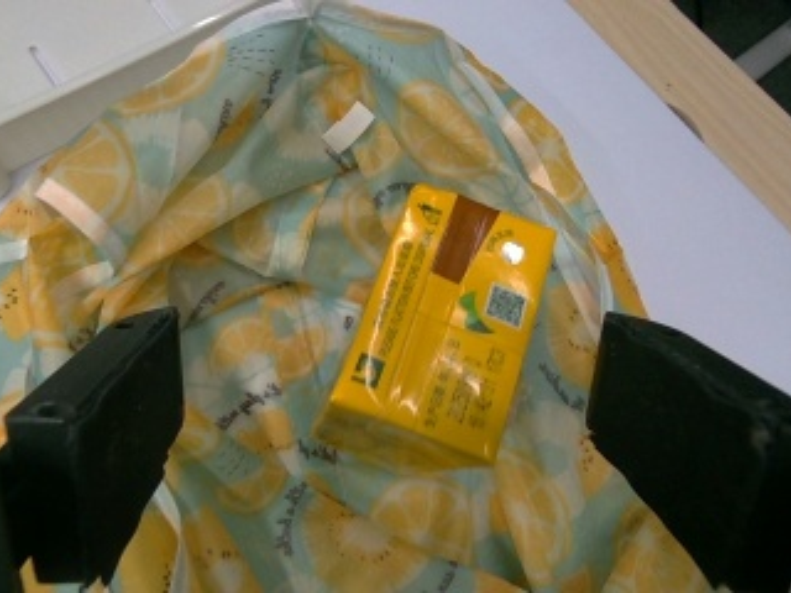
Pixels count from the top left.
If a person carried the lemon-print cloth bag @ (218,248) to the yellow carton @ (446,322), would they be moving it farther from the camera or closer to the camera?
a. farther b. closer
b
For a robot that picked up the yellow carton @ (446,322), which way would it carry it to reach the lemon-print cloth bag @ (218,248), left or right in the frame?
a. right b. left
b
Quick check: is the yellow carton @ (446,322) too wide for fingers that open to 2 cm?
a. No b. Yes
b
